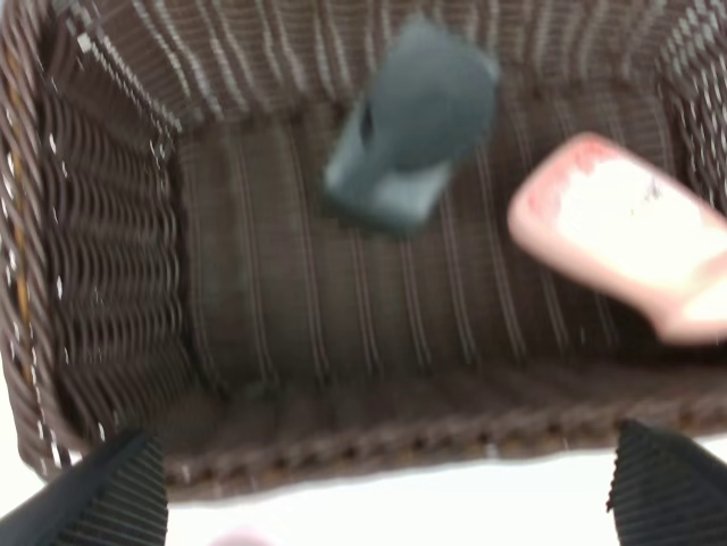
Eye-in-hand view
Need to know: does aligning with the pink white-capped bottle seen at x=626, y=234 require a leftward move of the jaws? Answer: Nope.
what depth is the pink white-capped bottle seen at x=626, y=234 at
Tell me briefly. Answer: The camera is 25.8 cm from the pink white-capped bottle seen at x=626, y=234.
